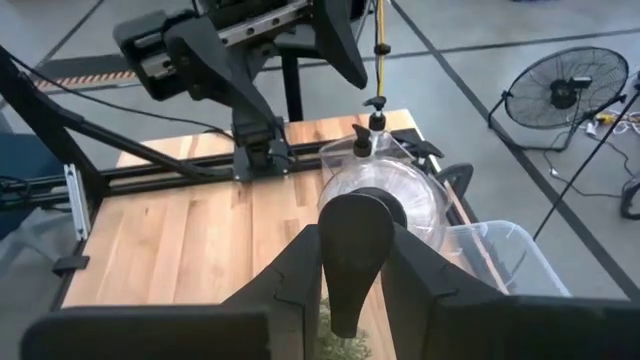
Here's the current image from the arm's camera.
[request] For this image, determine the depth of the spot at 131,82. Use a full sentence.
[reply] In camera coordinates, the spot at 131,82 has a depth of 2.71 m.
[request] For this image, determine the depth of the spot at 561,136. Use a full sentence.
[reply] In camera coordinates, the spot at 561,136 has a depth of 2.01 m.
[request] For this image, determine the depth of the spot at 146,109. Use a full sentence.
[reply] In camera coordinates, the spot at 146,109 has a depth of 2.45 m.
